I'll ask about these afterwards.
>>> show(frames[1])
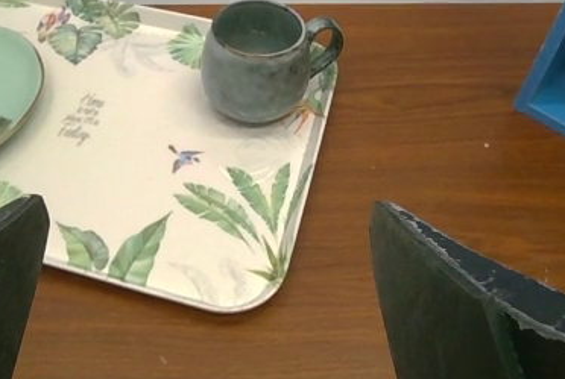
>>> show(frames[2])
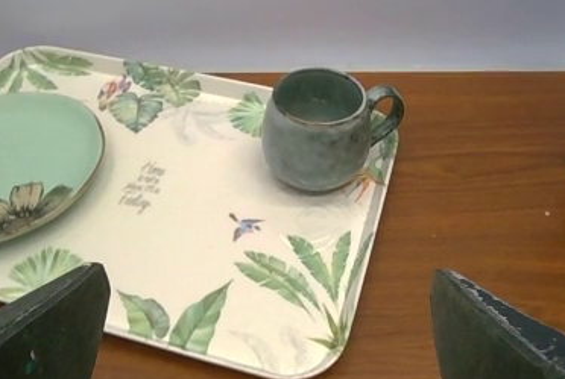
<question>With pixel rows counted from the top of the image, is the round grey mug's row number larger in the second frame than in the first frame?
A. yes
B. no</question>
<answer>A</answer>
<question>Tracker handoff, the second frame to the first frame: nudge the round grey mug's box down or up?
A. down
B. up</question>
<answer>B</answer>
